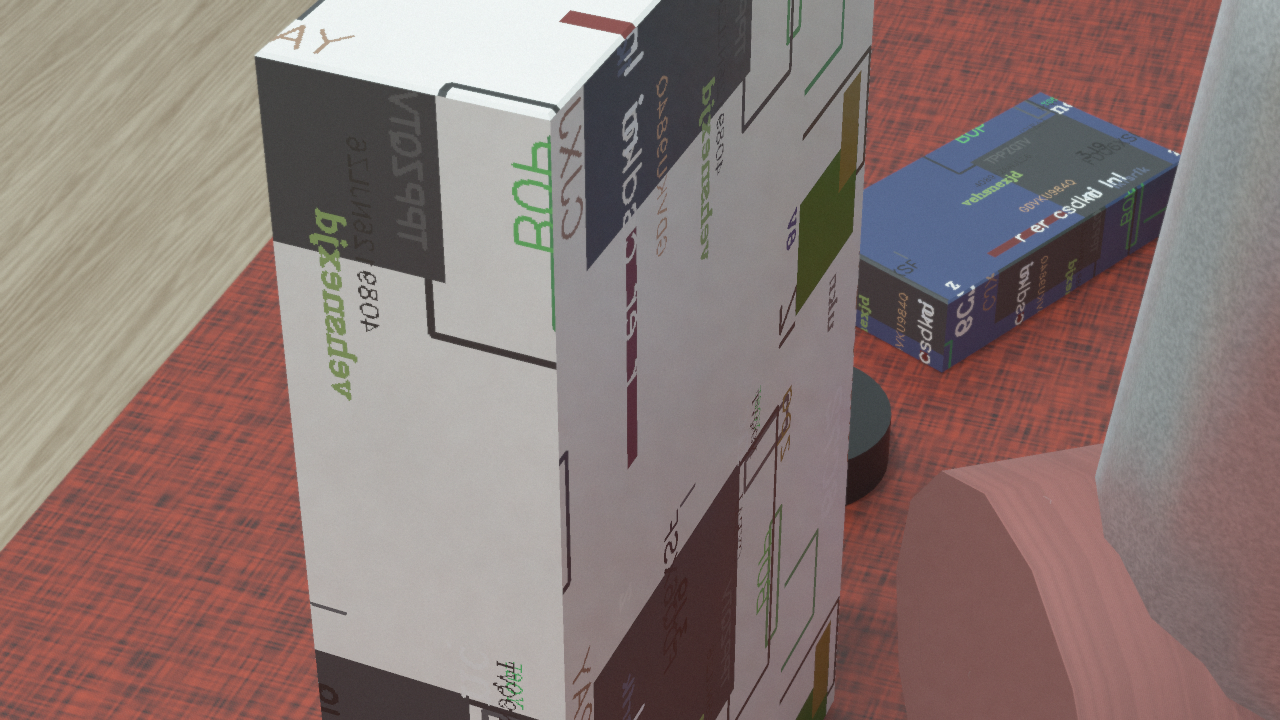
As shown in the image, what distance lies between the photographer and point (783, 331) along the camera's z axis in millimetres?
609

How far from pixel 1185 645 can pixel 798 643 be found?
26.5 cm

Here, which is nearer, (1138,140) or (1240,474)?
(1240,474)

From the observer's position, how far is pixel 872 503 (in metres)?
0.83

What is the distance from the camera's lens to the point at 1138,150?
3.113 feet

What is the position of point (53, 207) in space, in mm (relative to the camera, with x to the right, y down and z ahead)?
(-597, -155, 2579)

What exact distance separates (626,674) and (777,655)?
125 mm

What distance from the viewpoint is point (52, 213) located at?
2569 mm

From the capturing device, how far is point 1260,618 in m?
0.42

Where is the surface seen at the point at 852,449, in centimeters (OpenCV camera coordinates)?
(6.9, 2.9, 81.8)

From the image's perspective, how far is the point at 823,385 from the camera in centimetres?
65.5

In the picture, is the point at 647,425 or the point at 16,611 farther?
the point at 16,611

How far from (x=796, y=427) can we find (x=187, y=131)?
2.14 metres

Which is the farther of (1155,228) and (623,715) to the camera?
(1155,228)

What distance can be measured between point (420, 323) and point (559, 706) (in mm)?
93

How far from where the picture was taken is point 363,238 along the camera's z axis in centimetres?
47.5

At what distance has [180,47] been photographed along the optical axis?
2855mm
